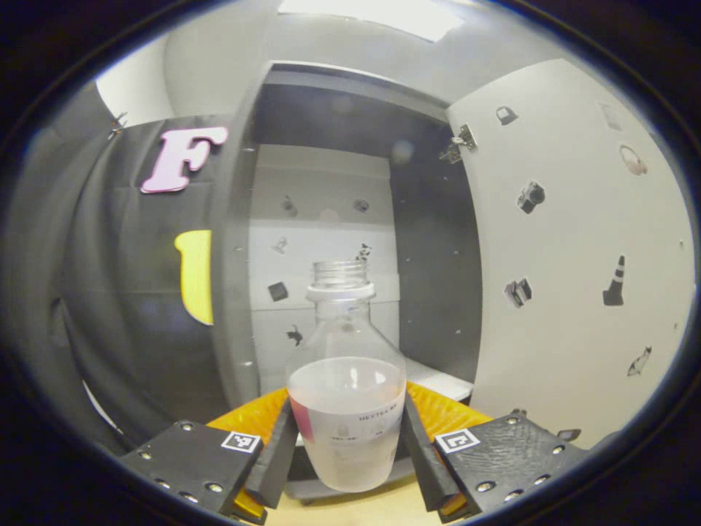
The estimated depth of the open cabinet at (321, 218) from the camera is 56.0 cm.
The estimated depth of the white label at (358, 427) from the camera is 8.0 cm.
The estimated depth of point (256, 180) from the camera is 50.6 cm.
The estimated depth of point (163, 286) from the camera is 53.5 cm.
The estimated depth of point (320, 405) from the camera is 8.3 cm.
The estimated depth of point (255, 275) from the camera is 48.0 cm.
